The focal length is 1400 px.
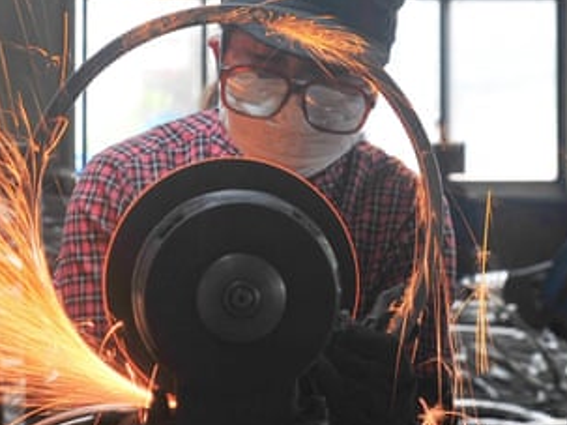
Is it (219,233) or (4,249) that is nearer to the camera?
(219,233)

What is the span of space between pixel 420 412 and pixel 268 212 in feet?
2.86

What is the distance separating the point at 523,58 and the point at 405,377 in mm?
8362

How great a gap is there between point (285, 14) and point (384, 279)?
0.80m

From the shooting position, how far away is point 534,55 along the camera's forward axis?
953 centimetres

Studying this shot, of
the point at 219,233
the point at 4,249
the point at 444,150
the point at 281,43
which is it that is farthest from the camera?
the point at 444,150

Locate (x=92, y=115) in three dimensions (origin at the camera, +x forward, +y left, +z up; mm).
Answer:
(8803, 1197, 611)

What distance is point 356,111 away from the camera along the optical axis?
1.80 metres

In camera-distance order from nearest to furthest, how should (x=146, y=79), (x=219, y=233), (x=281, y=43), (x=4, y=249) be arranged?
(x=219, y=233) < (x=281, y=43) < (x=4, y=249) < (x=146, y=79)

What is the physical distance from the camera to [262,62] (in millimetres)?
1817

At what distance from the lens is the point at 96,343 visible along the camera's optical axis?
5.60 feet

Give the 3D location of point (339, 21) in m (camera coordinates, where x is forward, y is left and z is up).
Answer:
(1.86, -0.07, 0.25)

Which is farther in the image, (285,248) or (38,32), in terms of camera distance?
(38,32)

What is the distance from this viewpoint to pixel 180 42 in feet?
30.0

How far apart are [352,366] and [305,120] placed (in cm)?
63

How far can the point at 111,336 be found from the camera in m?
1.22

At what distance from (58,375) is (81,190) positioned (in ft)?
1.47

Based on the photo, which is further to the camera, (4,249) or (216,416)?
(4,249)

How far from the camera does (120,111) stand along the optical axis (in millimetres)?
9056

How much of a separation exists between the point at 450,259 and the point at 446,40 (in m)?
7.81

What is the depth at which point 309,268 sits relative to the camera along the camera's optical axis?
1.13 metres

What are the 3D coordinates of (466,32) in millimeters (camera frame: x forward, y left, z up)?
(9415, -1241, 1216)

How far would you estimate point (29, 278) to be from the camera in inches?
70.5
